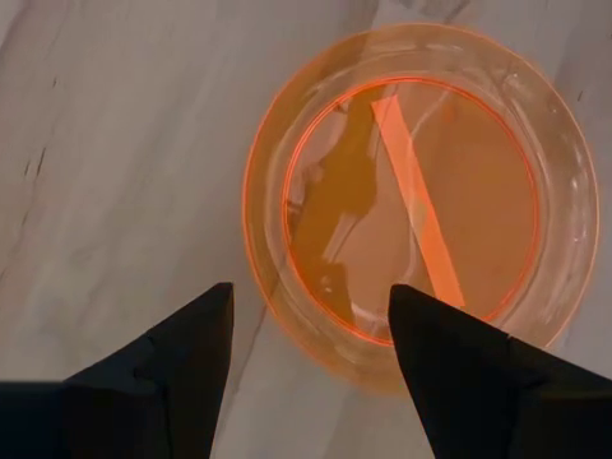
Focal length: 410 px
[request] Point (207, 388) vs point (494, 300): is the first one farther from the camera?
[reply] no
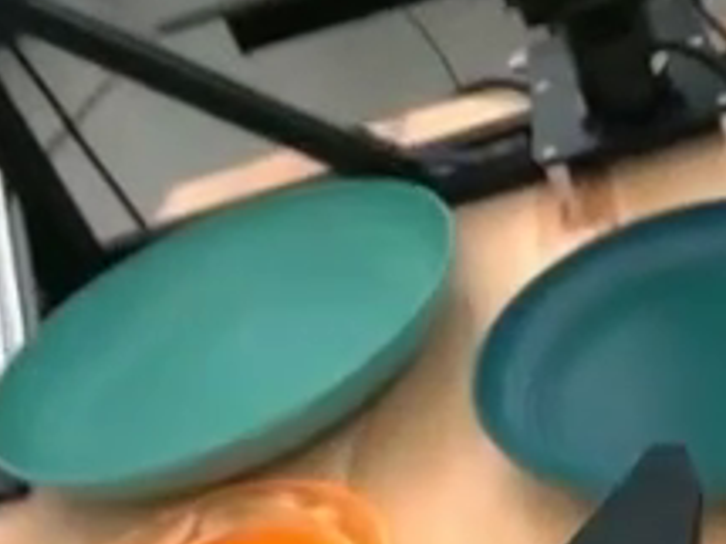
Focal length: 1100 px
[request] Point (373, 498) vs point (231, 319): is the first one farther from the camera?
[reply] no
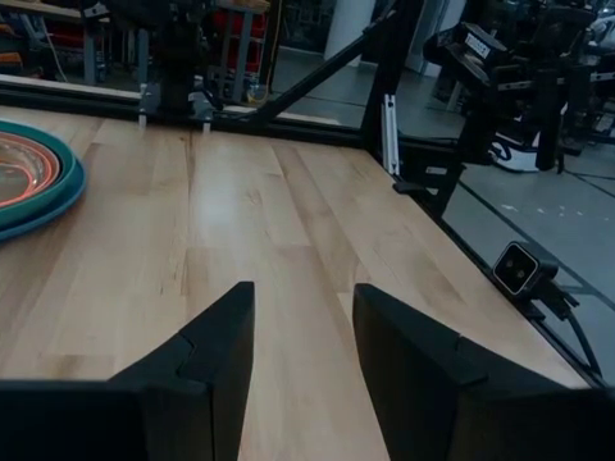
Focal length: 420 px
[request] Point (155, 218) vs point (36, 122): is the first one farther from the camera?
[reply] no
